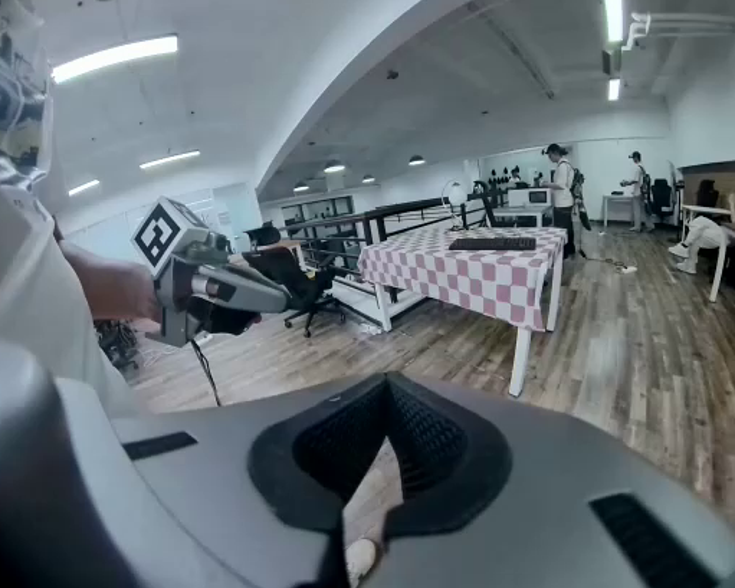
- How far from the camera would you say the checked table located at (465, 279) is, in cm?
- 104.5 centimeters
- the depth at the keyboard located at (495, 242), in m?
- 1.023 meters
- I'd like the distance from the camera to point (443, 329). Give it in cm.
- 183.9 centimeters
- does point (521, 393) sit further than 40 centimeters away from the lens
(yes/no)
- yes
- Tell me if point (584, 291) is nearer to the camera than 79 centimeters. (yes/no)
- no
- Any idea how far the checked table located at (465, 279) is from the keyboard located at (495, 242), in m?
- 0.272 meters
